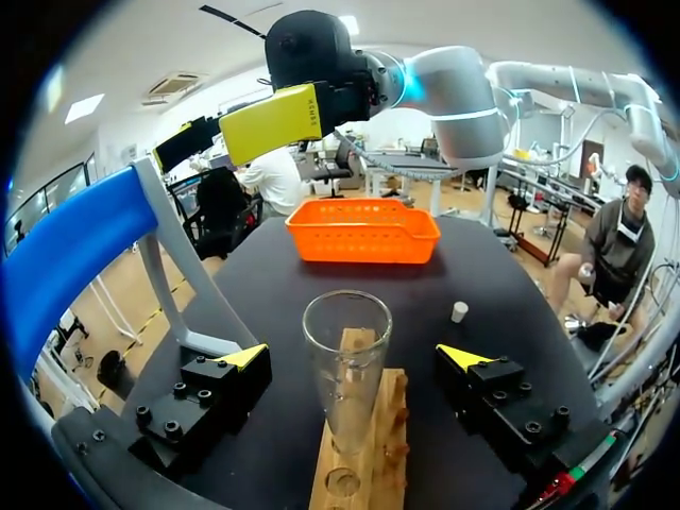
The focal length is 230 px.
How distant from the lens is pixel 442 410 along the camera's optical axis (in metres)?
0.197

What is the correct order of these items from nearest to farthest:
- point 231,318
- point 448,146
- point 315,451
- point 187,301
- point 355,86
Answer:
point 355,86, point 315,451, point 231,318, point 448,146, point 187,301

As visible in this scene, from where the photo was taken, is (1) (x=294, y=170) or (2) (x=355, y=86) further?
(1) (x=294, y=170)

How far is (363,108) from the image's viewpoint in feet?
0.369

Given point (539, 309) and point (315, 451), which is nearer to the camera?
point (315, 451)

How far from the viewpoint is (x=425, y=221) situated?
0.492 m

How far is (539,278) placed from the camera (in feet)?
4.909

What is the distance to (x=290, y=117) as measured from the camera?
2.82 inches

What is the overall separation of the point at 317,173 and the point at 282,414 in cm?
285.9

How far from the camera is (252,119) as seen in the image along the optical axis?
6.4cm

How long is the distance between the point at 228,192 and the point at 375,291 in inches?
44.80

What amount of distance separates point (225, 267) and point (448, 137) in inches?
19.68

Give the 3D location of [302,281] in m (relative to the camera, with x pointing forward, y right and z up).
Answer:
(0.409, -0.089, -0.028)

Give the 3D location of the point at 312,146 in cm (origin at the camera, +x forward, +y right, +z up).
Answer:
(370.2, -69.7, 220.4)

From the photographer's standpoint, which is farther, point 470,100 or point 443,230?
point 443,230

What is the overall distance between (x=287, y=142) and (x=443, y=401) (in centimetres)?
27.3

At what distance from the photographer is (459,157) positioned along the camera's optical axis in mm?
247

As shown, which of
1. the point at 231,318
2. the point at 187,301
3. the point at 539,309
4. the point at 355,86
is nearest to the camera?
the point at 355,86

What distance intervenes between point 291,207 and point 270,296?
1.469 metres

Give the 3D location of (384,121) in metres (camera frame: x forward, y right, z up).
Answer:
(4.202, 0.733, 3.172)

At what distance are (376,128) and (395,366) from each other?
5.152m

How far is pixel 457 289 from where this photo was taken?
0.366m

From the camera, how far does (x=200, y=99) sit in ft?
10.273
